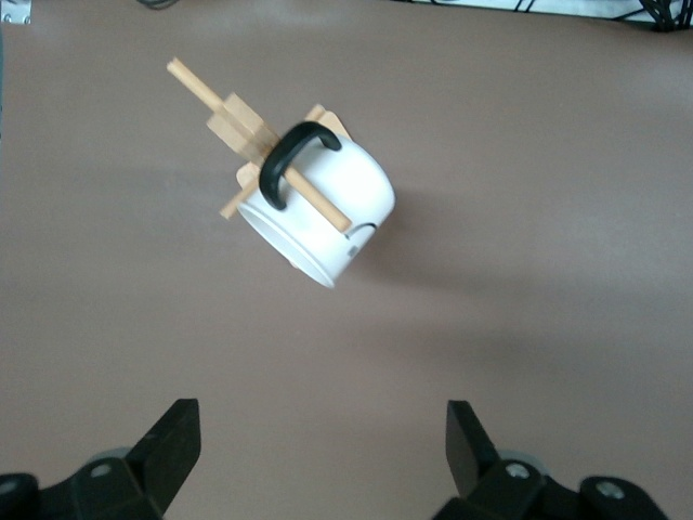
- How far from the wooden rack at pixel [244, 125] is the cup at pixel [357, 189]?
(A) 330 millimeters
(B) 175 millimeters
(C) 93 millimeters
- C
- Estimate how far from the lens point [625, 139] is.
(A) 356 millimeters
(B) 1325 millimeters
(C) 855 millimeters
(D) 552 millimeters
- D
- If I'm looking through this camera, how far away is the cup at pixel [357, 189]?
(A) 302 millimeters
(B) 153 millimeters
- A
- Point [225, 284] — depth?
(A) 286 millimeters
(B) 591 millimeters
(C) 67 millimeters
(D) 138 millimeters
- B
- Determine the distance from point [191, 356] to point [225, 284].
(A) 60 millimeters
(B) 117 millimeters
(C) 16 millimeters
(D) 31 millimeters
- B
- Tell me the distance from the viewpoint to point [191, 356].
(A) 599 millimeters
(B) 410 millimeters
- A
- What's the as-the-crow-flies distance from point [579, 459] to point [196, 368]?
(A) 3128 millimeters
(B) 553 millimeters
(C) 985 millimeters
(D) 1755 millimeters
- B
